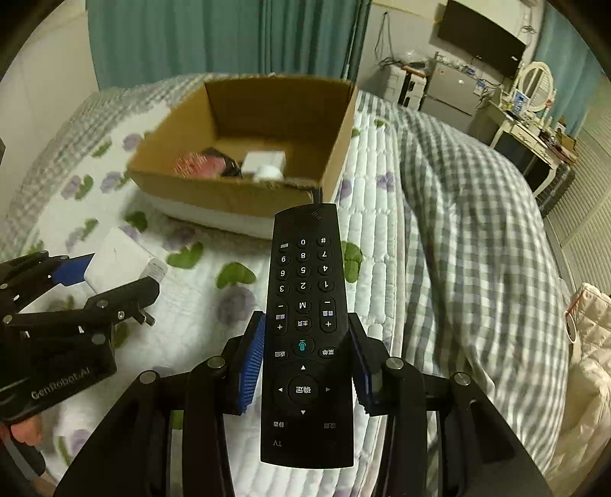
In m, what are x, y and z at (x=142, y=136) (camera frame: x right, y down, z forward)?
(-0.316, -0.232, 0.331)

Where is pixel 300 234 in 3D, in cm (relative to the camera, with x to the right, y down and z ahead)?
(-0.3, -1.3, 14.0)

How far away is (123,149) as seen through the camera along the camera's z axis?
12.15 inches

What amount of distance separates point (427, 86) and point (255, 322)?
1834 mm

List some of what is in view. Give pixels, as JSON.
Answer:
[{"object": "metal prongs", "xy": [147, 317]}]

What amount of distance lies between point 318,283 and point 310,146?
10.80 inches

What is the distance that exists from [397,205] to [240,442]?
0.307m

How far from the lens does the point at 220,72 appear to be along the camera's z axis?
125.2 centimetres

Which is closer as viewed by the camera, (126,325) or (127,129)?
(126,325)

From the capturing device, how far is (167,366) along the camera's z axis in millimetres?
187

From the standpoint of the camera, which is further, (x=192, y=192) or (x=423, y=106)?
(x=423, y=106)

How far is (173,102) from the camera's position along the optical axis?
1.288ft

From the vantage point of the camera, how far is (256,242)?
273 millimetres

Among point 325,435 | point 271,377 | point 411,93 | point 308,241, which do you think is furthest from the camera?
point 411,93

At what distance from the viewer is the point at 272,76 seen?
24.2 cm

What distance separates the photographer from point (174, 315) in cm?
21.8

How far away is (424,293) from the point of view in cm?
20.6
